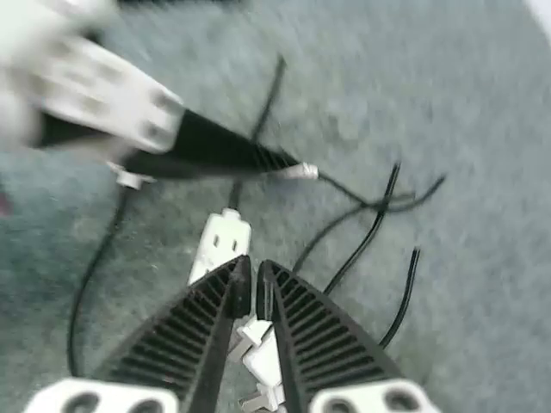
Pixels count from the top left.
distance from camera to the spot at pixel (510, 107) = 34 cm
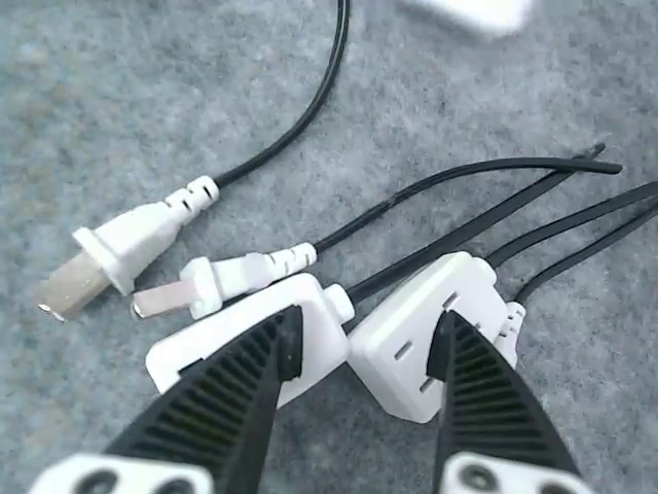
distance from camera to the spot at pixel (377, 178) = 16 cm
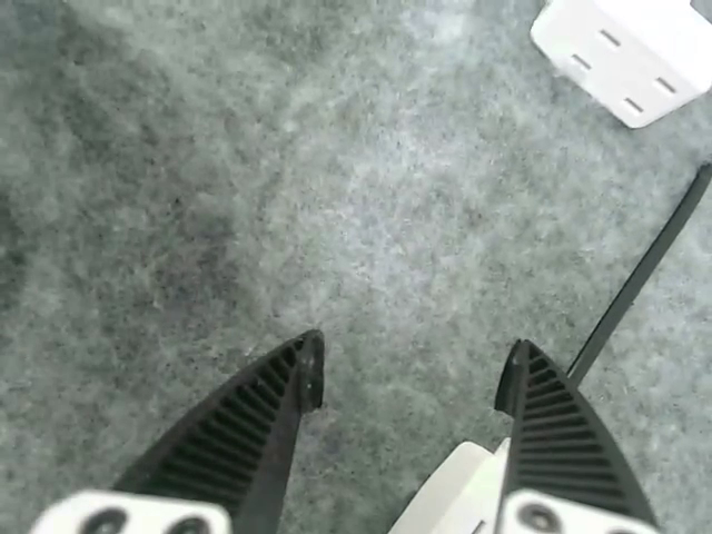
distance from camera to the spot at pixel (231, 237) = 14 cm
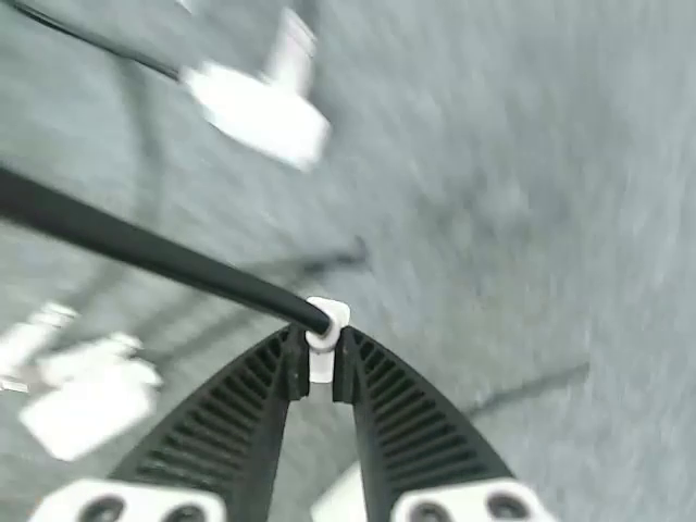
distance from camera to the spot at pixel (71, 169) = 23 cm
